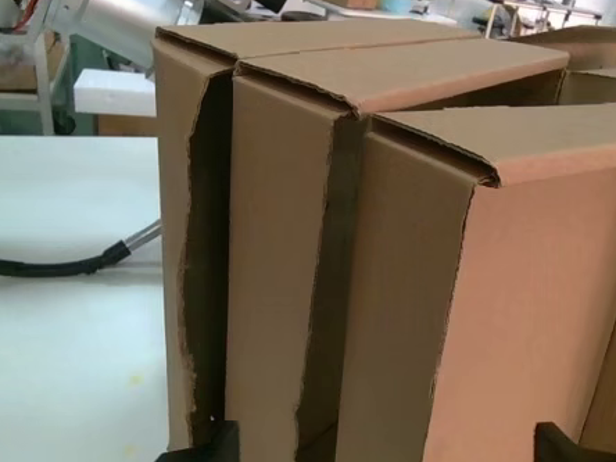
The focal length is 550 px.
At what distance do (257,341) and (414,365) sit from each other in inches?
3.06

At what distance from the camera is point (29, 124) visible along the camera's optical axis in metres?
2.10

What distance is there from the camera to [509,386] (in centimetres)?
23.5

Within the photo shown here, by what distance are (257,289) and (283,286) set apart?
17mm

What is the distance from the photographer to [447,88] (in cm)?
18.8

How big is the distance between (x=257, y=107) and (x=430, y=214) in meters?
0.07

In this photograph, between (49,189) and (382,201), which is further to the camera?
(49,189)

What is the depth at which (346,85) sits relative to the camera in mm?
166

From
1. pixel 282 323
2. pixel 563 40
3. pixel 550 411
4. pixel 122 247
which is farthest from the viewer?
pixel 122 247

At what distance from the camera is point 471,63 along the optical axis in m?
0.22

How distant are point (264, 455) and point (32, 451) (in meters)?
0.17

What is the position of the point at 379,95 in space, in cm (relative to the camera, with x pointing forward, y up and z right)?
(16.2, 4.1, 2.2)

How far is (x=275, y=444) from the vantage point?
8.94 inches

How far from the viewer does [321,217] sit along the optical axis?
0.17 metres

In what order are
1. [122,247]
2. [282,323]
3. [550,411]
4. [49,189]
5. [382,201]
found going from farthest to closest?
1. [49,189]
2. [122,247]
3. [550,411]
4. [282,323]
5. [382,201]

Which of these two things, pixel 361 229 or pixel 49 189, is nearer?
pixel 361 229

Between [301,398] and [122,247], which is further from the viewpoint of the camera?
[122,247]

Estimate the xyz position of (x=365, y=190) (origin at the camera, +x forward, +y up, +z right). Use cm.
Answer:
(15.7, 1.2, 1.7)

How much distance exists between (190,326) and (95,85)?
164.9cm

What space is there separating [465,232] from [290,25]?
0.512ft

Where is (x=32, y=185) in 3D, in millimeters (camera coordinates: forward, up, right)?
(588, 48, -288)

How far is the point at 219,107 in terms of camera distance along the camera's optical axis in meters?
0.19

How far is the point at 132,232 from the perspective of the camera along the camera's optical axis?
1.747 ft
